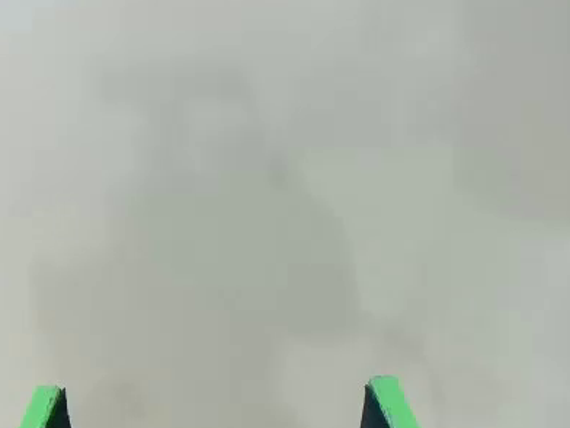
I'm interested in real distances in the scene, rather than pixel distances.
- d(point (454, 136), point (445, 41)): 56 mm
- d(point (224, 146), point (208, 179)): 19 mm
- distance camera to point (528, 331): 250 mm
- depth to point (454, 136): 268 mm
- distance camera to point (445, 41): 278 mm
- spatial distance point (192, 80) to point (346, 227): 111 mm
